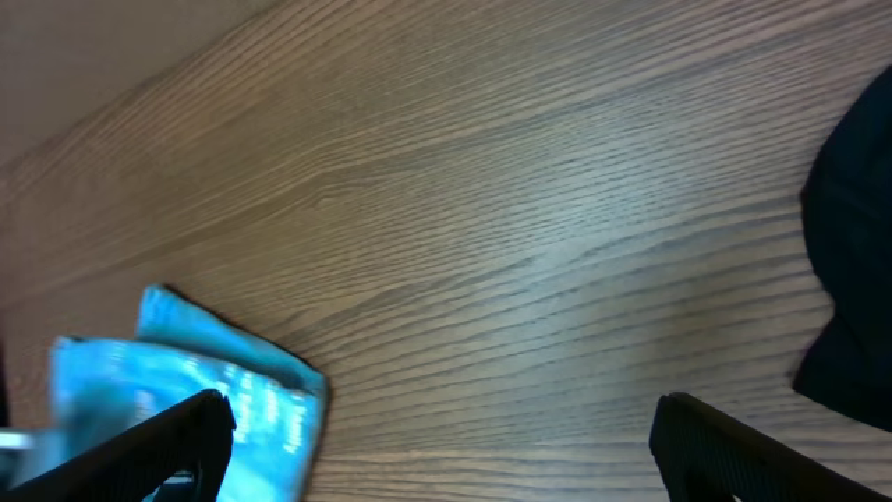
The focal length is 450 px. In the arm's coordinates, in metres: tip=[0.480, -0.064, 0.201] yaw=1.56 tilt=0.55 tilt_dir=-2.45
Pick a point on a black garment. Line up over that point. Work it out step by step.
Black garment: pixel (843, 377)
Spot straight below the gripper: (565, 299)
Error right in the image ≈ 0.140 m
Error up in the image ≈ -0.032 m
Image right, in the arm's axes = (cos(yaw), sin(yaw)) = (cos(1.56), sin(1.56)) = (0.011, 1.000)
Image up, in the arm's axes = (-sin(yaw), cos(yaw)) = (-1.000, 0.011)
Move = error right · image right + error up · image up = 0.140 · (0.011, 1.000) + (-0.032) · (-1.000, 0.011) = (0.034, 0.140) m
Target = tip + move = (0.480, -0.064) + (0.034, 0.140) = (0.514, 0.076) m
Distance to move = √(0.034² + 0.140²) = 0.144 m
Lined up before moving (within 0.02 m)? 0.144 ≥ 0.02, so no
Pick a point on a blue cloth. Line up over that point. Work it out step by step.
Blue cloth: pixel (197, 360)
Spot straight below the gripper: (565, 299)
Error right in the image ≈ -0.311 m
Error up in the image ≈ -0.068 m
Image right, in the arm's axes = (cos(yaw), sin(yaw)) = (cos(1.56), sin(1.56)) = (0.011, 1.000)
Image up, in the arm's axes = (-sin(yaw), cos(yaw)) = (-1.000, 0.011)
Move = error right · image right + error up · image up = -0.311 · (0.011, 1.000) + (-0.068) · (-1.000, 0.011) = (0.065, -0.312) m
Target = tip + move = (0.480, -0.064) + (0.065, -0.312) = (0.545, -0.376) m
Distance to move = √(0.065² + (-0.312)²) = 0.319 m
Lined up before moving (within 0.02 m)? 0.319 ≥ 0.02, so no
